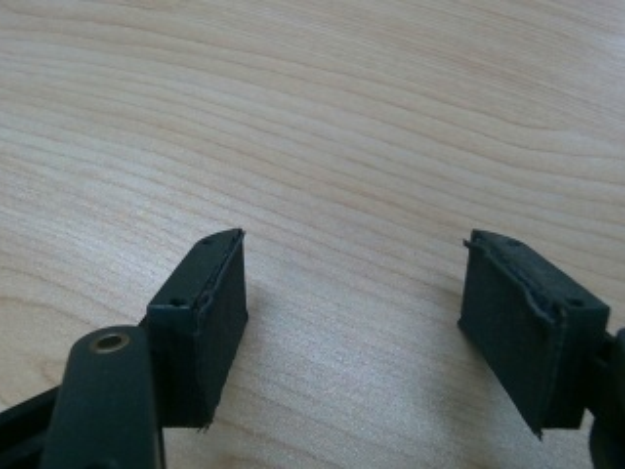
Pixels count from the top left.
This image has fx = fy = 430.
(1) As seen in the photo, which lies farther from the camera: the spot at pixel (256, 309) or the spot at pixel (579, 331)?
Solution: the spot at pixel (256, 309)
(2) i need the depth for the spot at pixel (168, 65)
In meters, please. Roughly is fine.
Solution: 0.16 m
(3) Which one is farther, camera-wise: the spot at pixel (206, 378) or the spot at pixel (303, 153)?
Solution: the spot at pixel (303, 153)
